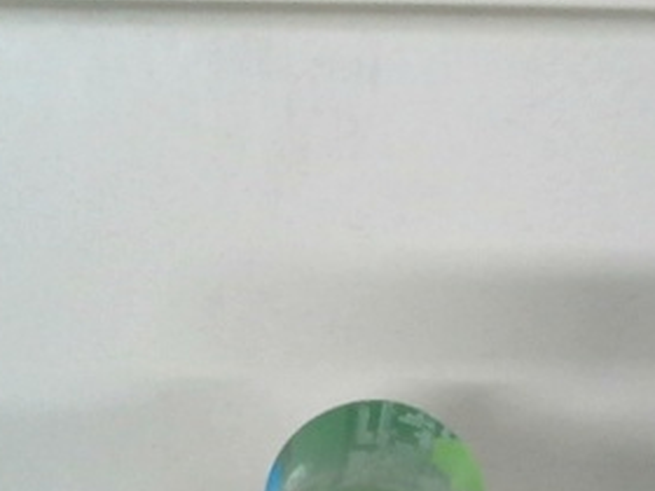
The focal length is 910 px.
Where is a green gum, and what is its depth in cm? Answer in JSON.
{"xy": [368, 485], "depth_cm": 15.5}
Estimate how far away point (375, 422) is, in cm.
19.6
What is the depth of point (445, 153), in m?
0.270
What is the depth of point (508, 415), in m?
0.284
